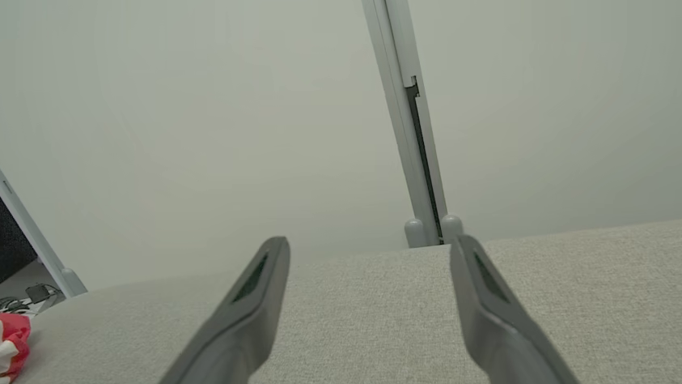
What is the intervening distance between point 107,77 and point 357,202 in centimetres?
54.6

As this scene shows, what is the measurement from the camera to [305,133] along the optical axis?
750 millimetres

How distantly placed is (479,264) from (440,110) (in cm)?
60.9

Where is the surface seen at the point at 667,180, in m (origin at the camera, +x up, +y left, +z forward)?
(0.020, -0.527, 0.609)

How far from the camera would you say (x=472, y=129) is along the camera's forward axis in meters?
0.665

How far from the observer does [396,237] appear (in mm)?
792

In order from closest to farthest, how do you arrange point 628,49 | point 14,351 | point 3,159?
point 14,351 < point 628,49 < point 3,159

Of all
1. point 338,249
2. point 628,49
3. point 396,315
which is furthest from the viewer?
point 338,249

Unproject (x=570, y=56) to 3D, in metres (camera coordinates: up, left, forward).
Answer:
(0.202, -0.342, 0.582)

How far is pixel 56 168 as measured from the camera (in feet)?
3.078

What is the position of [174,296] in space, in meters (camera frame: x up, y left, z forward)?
(-0.128, 0.204, 0.493)

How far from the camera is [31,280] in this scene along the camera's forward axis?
5.525ft

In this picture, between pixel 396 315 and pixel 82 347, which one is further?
pixel 82 347

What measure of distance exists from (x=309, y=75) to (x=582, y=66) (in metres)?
0.432

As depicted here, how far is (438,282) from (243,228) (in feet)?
1.965

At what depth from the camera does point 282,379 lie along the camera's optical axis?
292mm

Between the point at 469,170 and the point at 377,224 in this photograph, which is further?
the point at 377,224

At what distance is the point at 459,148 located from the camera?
2.243 ft

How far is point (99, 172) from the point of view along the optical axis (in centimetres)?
91.3

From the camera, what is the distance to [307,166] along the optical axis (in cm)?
77.7

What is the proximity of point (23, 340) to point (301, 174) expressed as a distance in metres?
0.482

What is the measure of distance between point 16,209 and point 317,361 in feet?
3.537
